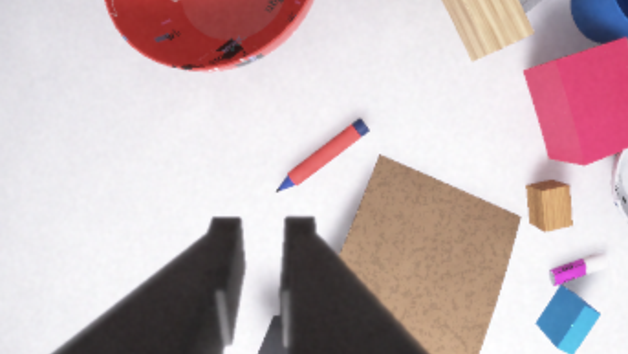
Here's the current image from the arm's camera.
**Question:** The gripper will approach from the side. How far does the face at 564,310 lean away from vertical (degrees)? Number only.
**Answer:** 0

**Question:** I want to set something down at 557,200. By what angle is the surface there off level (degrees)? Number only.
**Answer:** 0

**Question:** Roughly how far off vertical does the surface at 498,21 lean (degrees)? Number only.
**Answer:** 90

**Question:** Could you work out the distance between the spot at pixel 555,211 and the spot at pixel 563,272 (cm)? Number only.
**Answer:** 7.7

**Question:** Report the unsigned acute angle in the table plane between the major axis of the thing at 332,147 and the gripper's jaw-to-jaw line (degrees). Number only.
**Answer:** 37

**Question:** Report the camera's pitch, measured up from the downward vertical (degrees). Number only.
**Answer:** 8

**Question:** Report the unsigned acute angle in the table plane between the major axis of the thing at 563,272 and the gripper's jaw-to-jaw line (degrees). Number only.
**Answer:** 14

